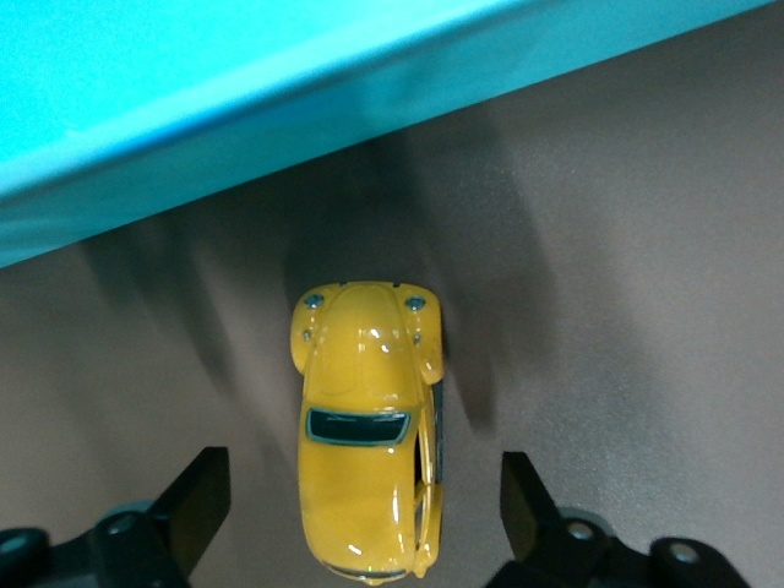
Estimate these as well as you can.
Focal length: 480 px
### Current distance from fingertips to the turquoise bin seen at (184, 109) (centimeters)?
12.9

### How should the TCP move vertically in its camera image, up or down, to point straight at the yellow beetle car seen at (364, 428)?
up

### What distance separates the yellow beetle car seen at (364, 428) from the camera (centimeters)?
13.9

